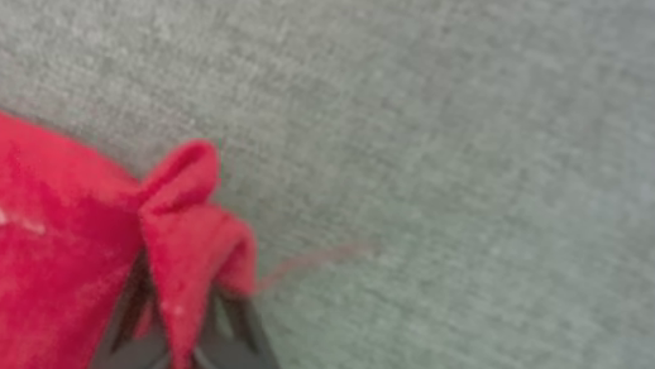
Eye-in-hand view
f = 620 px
**how far is the point at (307, 119) from the point at (477, 100) in real life
Give it in millimeters. Reply in plain English.**
Measured in 3D, the distance from the point at (477, 100) to the point at (307, 119) is 28 mm.

**Depth reading at the point at (258, 345) in millimeters? Reply in plain English.**
The distance between the lens and the point at (258, 345) is 79 mm.

**Range to the point at (307, 119) in millimeters? Reply in plain English.**
The estimated depth of the point at (307, 119) from the camera is 102 mm.

**What's the depth to the point at (477, 100) in millimeters? Reply in plain English.**
In this image, the depth of the point at (477, 100) is roughly 109 mm.

**How far does the point at (304, 25) sit from the point at (379, 260) in millimeters? Reply in plain English.**
The Euclidean distance from the point at (379, 260) to the point at (304, 25) measures 40 mm.

**what is distance of the point at (304, 25) to the camera
Give it in millimeters. Reply in plain English.**
The depth of the point at (304, 25) is 103 mm.

**What is the depth value of the point at (172, 86) in millimeters? Reply in plain English.**
Relative to the camera, the point at (172, 86) sits at a depth of 97 mm.

**Estimate the distance that separates the point at (147, 91) and the point at (258, 345). Give it in millimeters. Reply in plain English.**
As the crow flies, the point at (147, 91) to the point at (258, 345) is 44 mm.

